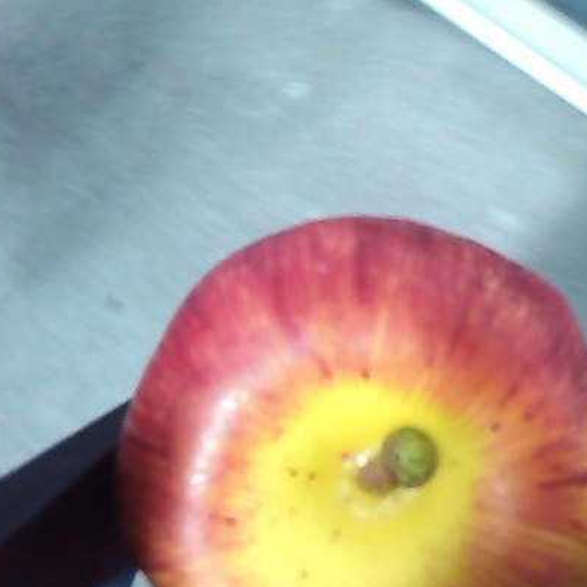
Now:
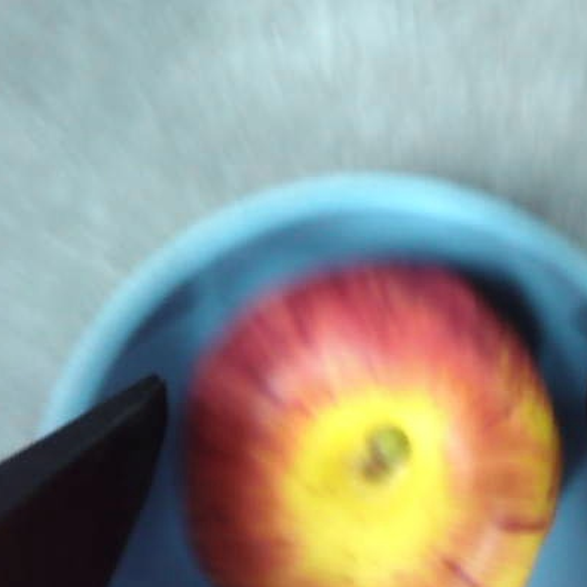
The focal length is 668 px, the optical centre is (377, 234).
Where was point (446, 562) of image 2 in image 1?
out of view
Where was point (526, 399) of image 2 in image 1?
moved
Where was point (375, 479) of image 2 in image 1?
moved
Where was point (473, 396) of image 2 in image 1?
moved
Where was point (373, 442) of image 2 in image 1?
moved
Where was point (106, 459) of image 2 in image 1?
on the gripper
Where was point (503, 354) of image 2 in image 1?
moved
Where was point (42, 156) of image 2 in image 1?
hidden
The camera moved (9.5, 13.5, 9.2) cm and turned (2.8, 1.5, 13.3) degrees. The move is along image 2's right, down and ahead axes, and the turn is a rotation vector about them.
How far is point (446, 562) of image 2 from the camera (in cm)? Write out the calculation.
In image 1: out of view, so can't triangulate
Depth by eye ≈ 10.6 cm
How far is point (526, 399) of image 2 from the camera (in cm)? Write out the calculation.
In image 1: it moved, so can't triangulate
Depth by eye ≈ 11.4 cm
